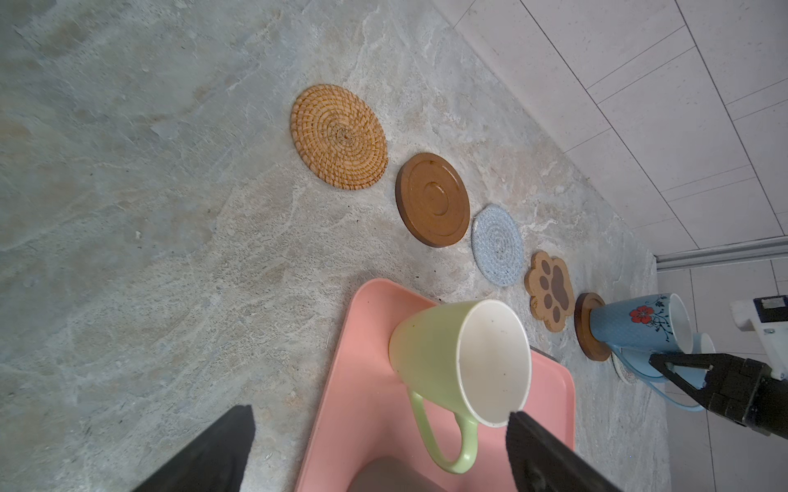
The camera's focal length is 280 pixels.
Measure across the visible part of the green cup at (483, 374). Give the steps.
True size ≈ 10.8 cm
Opposite edges: (412, 405), (530, 355)
Apparent size = √((530 − 412)² + (405 − 355)²) = 128 px
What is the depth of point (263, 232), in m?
0.236
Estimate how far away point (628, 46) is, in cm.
42.6
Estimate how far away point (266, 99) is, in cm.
25.8
